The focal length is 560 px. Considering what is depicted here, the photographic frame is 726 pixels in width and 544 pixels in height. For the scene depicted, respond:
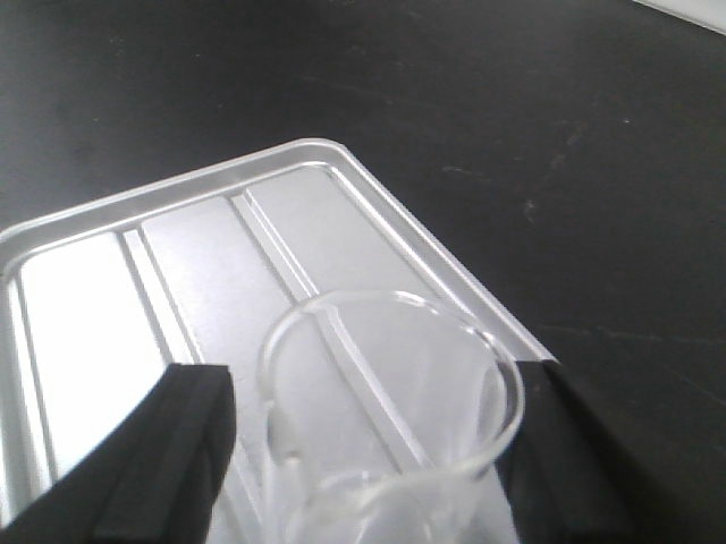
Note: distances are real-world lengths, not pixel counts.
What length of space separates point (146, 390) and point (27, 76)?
23.7cm

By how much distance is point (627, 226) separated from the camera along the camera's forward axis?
226 mm

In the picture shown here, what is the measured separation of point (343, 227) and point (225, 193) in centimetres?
5.4

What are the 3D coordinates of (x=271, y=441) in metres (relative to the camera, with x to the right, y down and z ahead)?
(-0.026, 0.054, 0.165)

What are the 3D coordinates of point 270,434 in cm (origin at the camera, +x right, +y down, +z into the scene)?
(-2.7, 5.2, 16.4)

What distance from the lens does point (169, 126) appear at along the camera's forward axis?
0.28m

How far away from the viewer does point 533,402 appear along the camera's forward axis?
0.311ft

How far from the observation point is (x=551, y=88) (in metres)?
0.31

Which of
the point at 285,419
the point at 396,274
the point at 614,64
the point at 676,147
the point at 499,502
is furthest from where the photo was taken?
the point at 614,64

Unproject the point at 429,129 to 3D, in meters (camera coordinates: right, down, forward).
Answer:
(0.033, -0.062, 0.278)

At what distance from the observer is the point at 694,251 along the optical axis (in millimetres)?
217

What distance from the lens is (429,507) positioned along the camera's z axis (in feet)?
0.50

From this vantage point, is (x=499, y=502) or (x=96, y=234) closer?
(x=499, y=502)

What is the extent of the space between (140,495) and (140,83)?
28.4cm

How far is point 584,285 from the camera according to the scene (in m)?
0.20

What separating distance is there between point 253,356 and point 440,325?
0.208ft

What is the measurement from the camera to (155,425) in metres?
0.09

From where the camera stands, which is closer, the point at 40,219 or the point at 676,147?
the point at 40,219

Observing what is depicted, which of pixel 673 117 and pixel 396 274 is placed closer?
pixel 396 274

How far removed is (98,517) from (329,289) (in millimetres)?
131

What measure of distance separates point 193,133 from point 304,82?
2.90 inches

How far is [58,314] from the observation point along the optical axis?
188mm

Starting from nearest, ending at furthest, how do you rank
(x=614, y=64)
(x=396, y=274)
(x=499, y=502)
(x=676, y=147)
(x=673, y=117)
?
(x=499, y=502) < (x=396, y=274) < (x=676, y=147) < (x=673, y=117) < (x=614, y=64)
